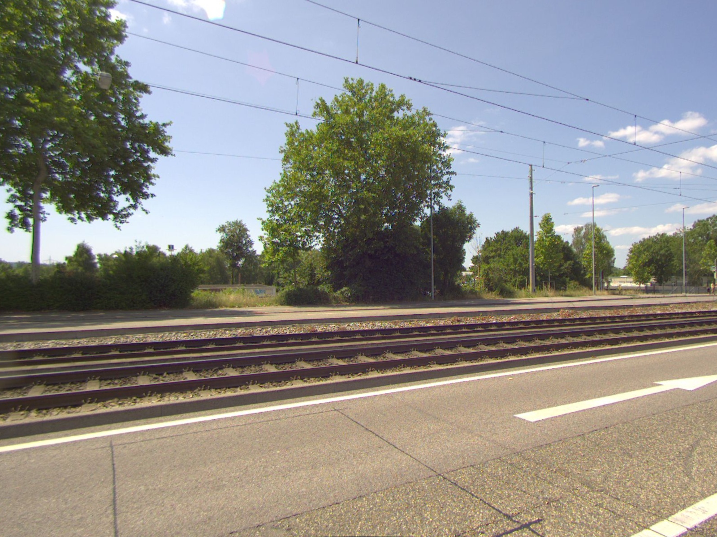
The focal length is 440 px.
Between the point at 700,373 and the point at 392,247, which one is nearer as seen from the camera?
the point at 700,373

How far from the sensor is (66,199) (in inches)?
1001

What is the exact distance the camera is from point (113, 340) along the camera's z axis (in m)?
10.4

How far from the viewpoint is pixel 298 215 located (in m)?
27.4

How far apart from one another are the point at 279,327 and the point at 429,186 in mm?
21321

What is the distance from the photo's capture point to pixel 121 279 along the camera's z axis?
22790 mm

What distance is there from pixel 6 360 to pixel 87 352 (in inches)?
72.7

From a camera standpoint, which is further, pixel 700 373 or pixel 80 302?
pixel 80 302

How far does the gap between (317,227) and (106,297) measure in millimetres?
12747

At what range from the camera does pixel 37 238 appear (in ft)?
70.0

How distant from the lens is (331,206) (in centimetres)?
2853

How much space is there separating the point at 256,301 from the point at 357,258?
7.73m

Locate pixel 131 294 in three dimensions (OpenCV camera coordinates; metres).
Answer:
(-11.45, 1.25, 22.52)

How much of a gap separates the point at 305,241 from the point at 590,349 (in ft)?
86.2

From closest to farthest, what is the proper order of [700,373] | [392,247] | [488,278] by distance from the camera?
[700,373]
[392,247]
[488,278]

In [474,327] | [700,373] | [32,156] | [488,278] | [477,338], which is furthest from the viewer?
[488,278]

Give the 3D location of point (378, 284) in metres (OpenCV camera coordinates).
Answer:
(1.40, 1.07, 30.64)

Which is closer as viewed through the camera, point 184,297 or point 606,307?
point 606,307

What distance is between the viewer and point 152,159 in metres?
23.4

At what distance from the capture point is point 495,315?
16.9 metres

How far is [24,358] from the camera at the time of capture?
25.0ft

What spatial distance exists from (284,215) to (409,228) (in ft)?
28.0

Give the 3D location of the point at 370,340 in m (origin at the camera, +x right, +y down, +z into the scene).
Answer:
(0.27, 1.57, 9.99)
